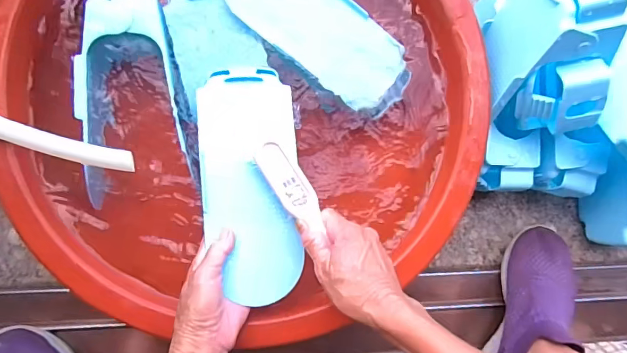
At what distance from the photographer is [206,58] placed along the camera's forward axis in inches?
19.13

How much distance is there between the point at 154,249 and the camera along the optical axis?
464mm

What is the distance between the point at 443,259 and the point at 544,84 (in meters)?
0.28

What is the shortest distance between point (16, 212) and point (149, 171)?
134 millimetres

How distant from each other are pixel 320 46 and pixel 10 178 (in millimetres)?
364

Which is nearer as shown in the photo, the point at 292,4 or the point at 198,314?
the point at 198,314

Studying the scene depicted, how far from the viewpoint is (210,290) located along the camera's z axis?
39.3 centimetres

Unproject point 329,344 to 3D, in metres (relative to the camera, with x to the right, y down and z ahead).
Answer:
(0.021, 0.213, 0.536)

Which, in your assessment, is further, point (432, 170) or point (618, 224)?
point (618, 224)

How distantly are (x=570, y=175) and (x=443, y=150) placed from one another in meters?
0.18

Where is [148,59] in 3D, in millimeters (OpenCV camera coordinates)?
(-186, -131, 477)

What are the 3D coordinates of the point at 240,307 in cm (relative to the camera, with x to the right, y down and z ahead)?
(-7.2, 13.0, 42.0)

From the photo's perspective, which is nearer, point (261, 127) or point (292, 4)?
point (261, 127)

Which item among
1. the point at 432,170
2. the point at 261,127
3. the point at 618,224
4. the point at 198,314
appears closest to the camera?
the point at 198,314

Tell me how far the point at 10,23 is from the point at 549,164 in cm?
63.7

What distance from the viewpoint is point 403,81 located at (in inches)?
19.92

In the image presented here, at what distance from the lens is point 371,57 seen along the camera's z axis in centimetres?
50.3

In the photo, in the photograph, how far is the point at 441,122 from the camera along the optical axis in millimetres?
497

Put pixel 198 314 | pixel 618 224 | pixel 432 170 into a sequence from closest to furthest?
pixel 198 314, pixel 432 170, pixel 618 224

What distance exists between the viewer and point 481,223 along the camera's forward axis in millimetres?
616

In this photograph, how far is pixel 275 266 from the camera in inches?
17.31

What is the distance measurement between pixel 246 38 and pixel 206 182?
0.18m

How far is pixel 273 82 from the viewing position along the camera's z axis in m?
0.46
